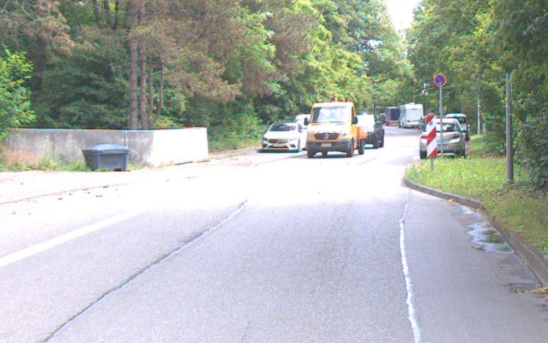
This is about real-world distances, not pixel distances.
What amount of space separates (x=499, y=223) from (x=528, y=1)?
3008 millimetres

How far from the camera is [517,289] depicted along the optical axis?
32.6ft

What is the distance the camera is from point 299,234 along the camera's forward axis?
46.5 feet

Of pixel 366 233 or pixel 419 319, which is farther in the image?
pixel 366 233

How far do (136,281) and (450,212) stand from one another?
8.17 meters

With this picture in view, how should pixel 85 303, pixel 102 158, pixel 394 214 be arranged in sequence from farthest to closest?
pixel 102 158 → pixel 394 214 → pixel 85 303

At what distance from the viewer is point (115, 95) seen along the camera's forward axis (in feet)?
137

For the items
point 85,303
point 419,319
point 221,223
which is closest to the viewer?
point 419,319

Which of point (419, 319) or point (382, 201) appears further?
point (382, 201)

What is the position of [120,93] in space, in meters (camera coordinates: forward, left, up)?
(41.26, 5.94, 2.91)

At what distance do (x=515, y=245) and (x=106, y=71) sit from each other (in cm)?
3167

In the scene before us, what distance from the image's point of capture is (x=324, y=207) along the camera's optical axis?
18.4 metres

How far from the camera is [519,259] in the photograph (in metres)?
11.7

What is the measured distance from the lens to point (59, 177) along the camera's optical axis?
26.3m

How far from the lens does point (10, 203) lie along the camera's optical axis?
19612 millimetres

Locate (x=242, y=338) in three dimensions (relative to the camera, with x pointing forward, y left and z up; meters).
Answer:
(7.51, 0.21, -1.12)

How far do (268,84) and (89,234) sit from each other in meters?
38.9

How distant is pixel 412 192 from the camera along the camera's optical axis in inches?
879

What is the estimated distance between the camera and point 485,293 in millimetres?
9540

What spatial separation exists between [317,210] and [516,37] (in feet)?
16.4

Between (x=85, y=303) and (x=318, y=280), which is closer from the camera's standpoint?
(x=85, y=303)

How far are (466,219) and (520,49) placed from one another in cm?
287

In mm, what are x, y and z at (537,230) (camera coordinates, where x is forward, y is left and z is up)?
(12457, -3178, -682)
